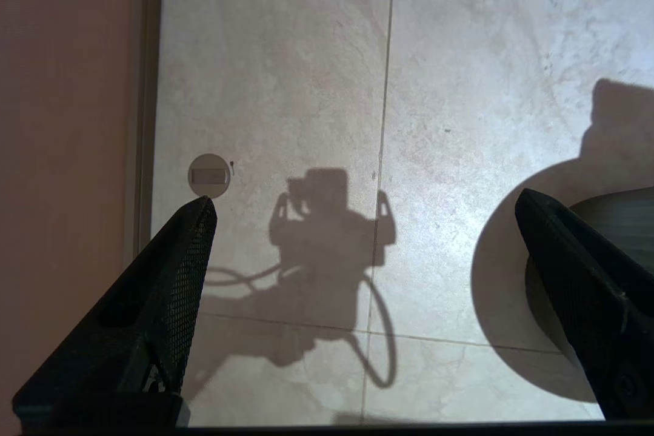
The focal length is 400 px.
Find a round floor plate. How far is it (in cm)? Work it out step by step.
Position in the image: (209, 175)
Endpoints: (188, 170), (231, 179)
Span in pixels = √((231 − 188)² + (179 − 170)²) = 44 px
True span ≈ 6.1 cm
Distance from the camera = focal length × true span / span in pixels = 400 × 6.1 / 44 = 55.5 cm
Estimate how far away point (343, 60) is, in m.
0.483
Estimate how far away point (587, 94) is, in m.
0.441
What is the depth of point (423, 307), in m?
0.479
